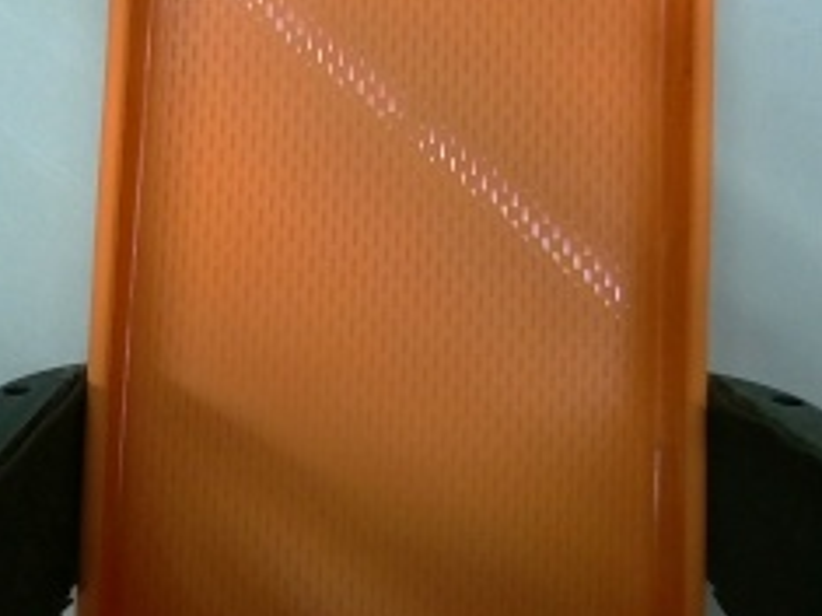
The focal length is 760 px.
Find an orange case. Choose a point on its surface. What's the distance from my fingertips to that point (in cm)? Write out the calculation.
Where the fingertips would meet: at (371, 398), depth ≈ 11.2 cm
Orange case: at (390, 589), depth ≈ 8.6 cm
Forward = object depth - fingertip depth = 8.6 - 11.2 = -2.6 cm
Right of the fingertips ≈ 0.0 cm
Down from the fingertips ≈ 2.0 cm
Straight-line distance = sqrt(forward^2 + right^2 + down^2) = sqrt((-2.6)^2 + 0.0^2 + 2.0^2) = 3.3 cm
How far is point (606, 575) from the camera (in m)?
0.09
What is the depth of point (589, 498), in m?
0.09
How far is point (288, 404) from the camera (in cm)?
8.8
